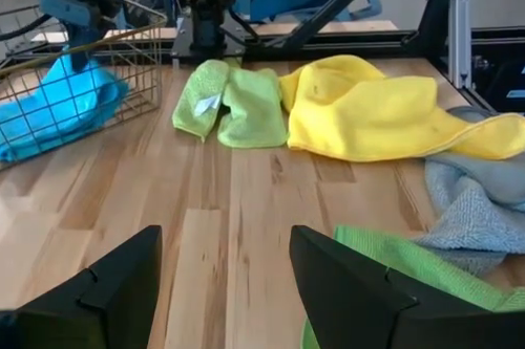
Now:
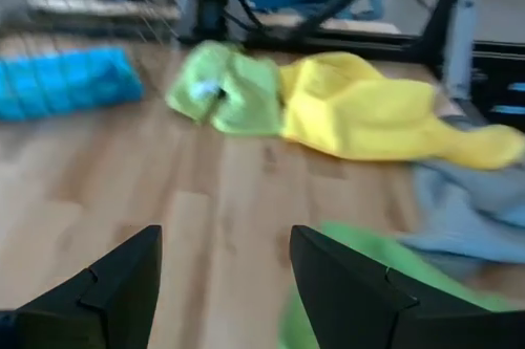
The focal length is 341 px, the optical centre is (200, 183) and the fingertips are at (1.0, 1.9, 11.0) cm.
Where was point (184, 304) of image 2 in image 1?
[205, 324]
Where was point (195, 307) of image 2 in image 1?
[216, 325]
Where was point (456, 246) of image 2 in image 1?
[474, 241]
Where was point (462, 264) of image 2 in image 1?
[484, 260]
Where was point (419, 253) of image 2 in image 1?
[437, 252]
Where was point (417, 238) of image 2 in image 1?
[432, 236]
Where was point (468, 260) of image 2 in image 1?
[490, 255]
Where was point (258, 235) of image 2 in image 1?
[272, 246]
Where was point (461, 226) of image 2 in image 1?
[477, 220]
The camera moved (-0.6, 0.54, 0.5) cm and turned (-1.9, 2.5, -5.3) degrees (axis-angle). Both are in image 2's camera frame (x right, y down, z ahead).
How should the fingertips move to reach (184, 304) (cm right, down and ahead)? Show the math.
Match in image 1: (205, 324)
Lens distortion: small
With the camera's turn undone = (205, 324) rotated by (1.9, -2.5, 5.3) degrees = (178, 310)
Disparity in x = 178 - 184 = -6 px, too small to triangulate
Depth ≈ 25.9 cm
Right of the camera = (x - centre x) × depth / focal length = (184 - 200) × 25.9 / 341 = -1.2 cm
Down from the camera = (y - centre y) × depth / focal length = (304 - 183) × 25.9 / 341 = 9.2 cm
Offset = (right, down, depth) - fingertips = (-1.2, 9.2, 25.9) - (1.0, 1.9, 11.0) = (-2.2, 7.3, 14.9) cm
Between the fingers? no
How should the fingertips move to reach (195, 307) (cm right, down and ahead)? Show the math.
Match in image 1: (216, 325)
Lens distortion: small
With the camera's turn undone = (216, 325) rotated by (1.9, -2.5, 5.3) degrees = (189, 312)
Disparity in x = 189 - 195 = -6 px, too small to triangulate
Depth ≈ 25.7 cm
Right of the camera = (x - centre x) × depth / focal length = (195 - 200) × 25.7 / 341 = -0.4 cm
Down from the camera = (y - centre y) × depth / focal length = (307 - 183) × 25.7 / 341 = 9.3 cm
Offset = (right, down, depth) - fingertips = (-0.4, 9.3, 25.7) - (1.0, 1.9, 11.0) = (-1.4, 7.4, 14.7) cm
Between the fingers? no
